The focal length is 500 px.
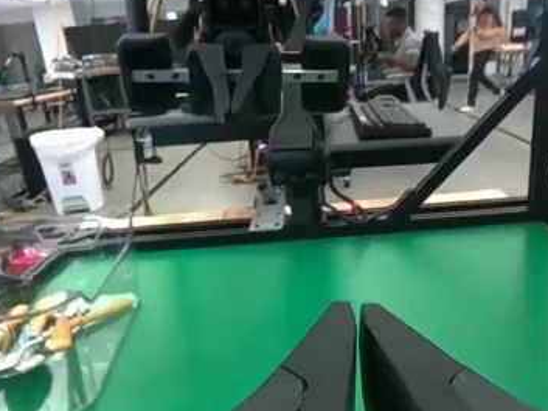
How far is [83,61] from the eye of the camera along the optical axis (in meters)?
5.11

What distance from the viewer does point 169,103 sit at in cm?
43.7

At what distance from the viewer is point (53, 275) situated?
0.72m

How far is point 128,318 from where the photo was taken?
0.56 meters

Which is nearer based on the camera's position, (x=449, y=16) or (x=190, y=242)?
(x=190, y=242)

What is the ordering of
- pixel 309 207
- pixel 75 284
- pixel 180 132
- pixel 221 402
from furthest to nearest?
1. pixel 180 132
2. pixel 309 207
3. pixel 75 284
4. pixel 221 402

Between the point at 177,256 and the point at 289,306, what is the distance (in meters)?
0.24

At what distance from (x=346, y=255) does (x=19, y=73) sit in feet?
16.84

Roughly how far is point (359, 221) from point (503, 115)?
251mm

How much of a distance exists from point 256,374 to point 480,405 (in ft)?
1.34

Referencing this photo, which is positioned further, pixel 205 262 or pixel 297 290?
pixel 205 262

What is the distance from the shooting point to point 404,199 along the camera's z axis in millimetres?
731

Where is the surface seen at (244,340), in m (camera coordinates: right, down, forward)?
(-0.029, 0.136, 0.503)

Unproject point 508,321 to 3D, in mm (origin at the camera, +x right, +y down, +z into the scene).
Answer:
(235, 116, 481)

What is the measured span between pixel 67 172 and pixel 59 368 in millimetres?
3648

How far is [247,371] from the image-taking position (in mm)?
450

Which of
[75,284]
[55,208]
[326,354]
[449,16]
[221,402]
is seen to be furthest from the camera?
[449,16]

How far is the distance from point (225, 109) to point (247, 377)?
0.23 m

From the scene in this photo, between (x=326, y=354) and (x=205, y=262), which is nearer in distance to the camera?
(x=326, y=354)

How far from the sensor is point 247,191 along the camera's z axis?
13.013ft

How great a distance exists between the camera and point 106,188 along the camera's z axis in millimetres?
4234

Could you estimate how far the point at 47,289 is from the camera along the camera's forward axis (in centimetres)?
67.3

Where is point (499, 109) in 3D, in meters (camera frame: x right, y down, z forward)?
(0.315, -0.135, 0.690)
